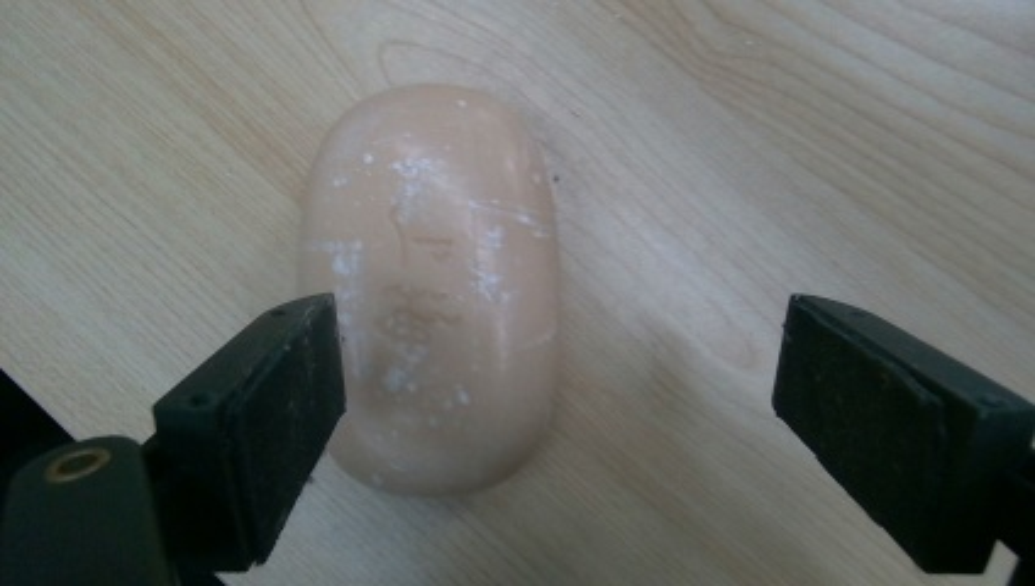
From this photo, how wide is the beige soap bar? 54mm
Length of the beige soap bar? 87mm
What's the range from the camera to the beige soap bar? 107mm
